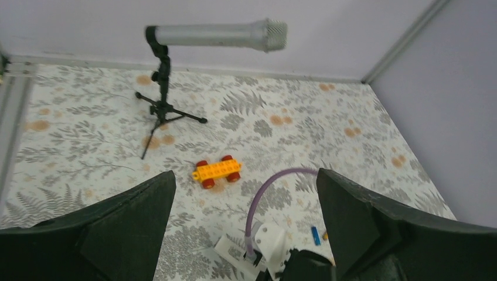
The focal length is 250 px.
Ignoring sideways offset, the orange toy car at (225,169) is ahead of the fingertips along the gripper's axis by 9.6 in.
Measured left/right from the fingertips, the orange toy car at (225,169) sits 2.1 in to the left.
